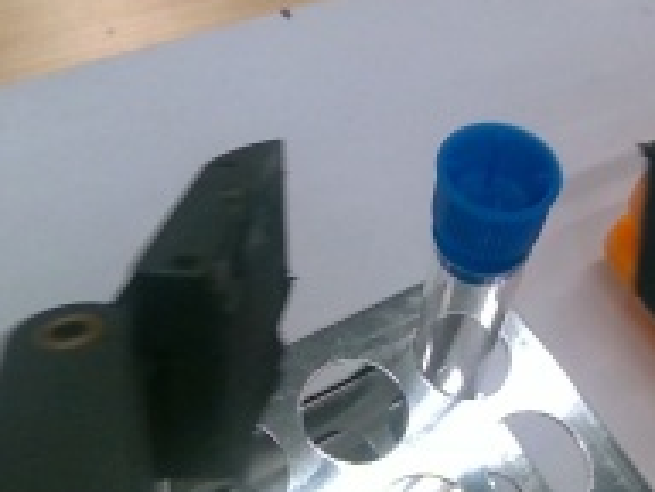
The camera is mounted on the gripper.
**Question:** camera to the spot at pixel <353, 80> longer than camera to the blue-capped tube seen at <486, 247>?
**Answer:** Yes

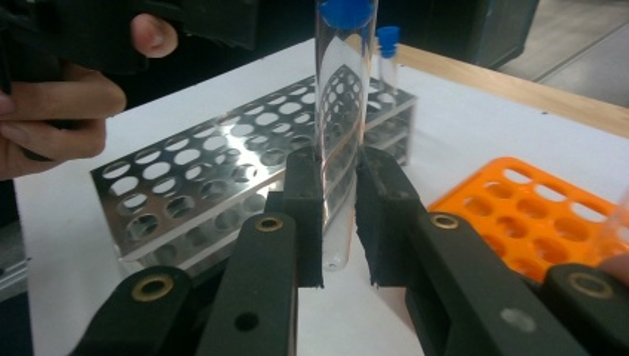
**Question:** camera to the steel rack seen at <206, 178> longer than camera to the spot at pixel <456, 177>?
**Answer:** No

